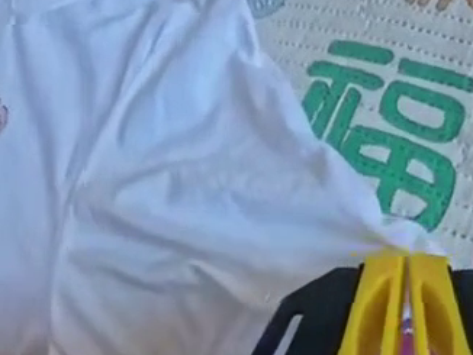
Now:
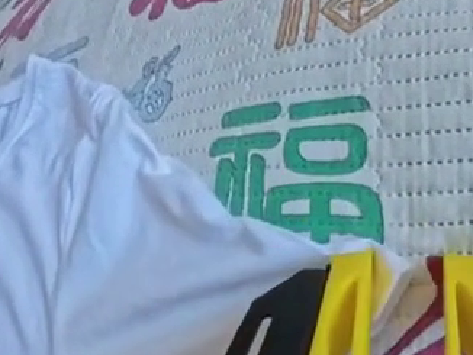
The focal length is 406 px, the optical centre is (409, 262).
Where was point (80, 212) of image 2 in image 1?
[150, 73]
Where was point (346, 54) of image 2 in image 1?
[471, 35]
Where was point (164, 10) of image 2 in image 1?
out of view
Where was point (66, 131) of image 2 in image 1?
out of view
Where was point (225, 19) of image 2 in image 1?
out of view
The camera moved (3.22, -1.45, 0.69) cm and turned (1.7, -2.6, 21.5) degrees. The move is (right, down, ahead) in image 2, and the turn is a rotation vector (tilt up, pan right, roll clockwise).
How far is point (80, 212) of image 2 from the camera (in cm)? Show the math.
Same point in image 1: (150, 73)
Lens distortion: too large to triangulate
Depth ≈ 22.5 cm
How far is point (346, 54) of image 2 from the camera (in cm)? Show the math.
Same point in image 1: (471, 35)
Lens distortion: too large to triangulate
Depth ≈ 21.7 cm
